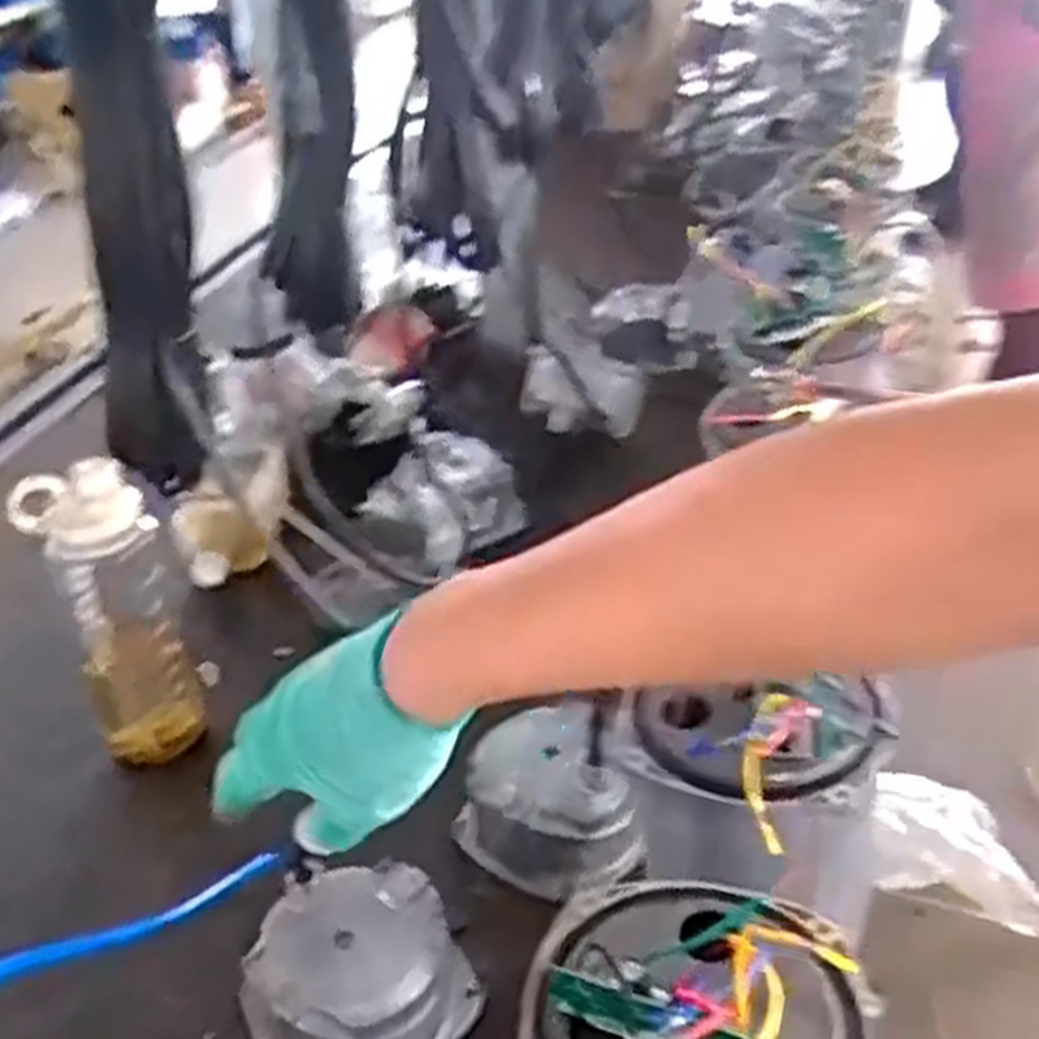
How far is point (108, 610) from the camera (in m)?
0.91
